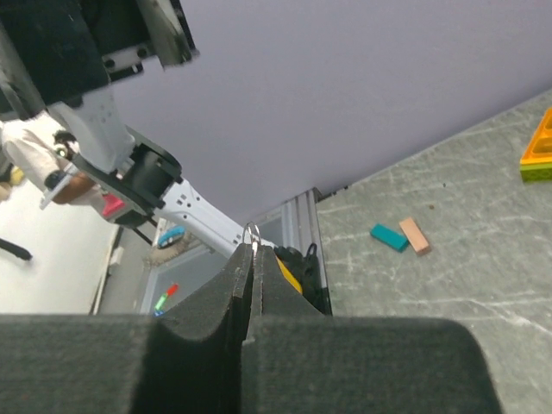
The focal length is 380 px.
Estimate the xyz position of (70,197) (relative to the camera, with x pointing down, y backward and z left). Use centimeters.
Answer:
(-3.6, -146.1, 81.6)

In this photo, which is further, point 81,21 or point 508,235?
point 508,235

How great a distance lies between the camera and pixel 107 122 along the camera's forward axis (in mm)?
436

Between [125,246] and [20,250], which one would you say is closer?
[20,250]

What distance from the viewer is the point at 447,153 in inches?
29.42

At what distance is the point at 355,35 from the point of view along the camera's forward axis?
66.6cm

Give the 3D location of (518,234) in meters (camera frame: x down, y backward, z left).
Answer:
(0.041, -0.568, -0.367)

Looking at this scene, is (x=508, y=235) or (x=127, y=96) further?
(x=127, y=96)

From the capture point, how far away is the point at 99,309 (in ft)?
8.84

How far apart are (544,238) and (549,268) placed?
0.165ft

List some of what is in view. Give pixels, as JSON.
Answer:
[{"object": "small metal keyring", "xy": [251, 231]}]

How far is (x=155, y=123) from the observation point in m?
0.77

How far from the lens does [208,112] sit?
0.76 meters

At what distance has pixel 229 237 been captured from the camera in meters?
0.57

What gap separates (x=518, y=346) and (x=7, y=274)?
272.4 centimetres

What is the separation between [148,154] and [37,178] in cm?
113.1

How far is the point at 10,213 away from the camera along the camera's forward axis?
8.302 feet

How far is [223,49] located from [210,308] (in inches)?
26.43
